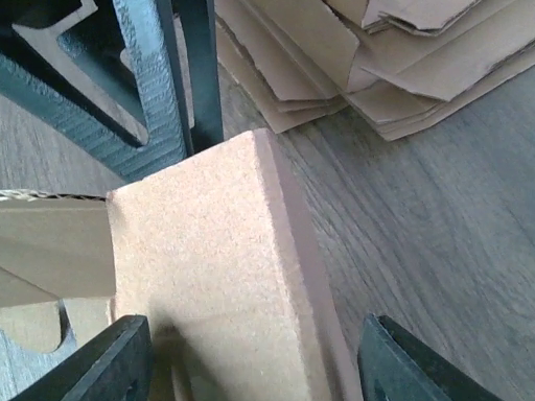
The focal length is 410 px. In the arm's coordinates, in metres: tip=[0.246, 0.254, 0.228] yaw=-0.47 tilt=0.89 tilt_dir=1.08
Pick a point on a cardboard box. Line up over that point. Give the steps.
Cardboard box: pixel (216, 260)
Spot straight below the gripper: (255, 339)
Error right in the image ≈ -0.009 m
Error up in the image ≈ 0.016 m
Image right, in the arm's axes = (cos(yaw), sin(yaw)) = (cos(-0.47), sin(-0.47)) = (0.892, -0.453)
Image up, in the arm's axes = (-sin(yaw), cos(yaw)) = (0.453, 0.892)
Move = error right × image right + error up × image up = -0.009 × (0.892, -0.453) + 0.016 × (0.453, 0.892) = (-0.001, 0.018) m
New position = tip + move = (0.246, 0.254) + (-0.001, 0.018) = (0.245, 0.272) m
Length of the move = √((-0.001)² + 0.018²) = 0.018 m
Lined up before the move (within 0.02 m)? 0.018 < 0.02, so yes
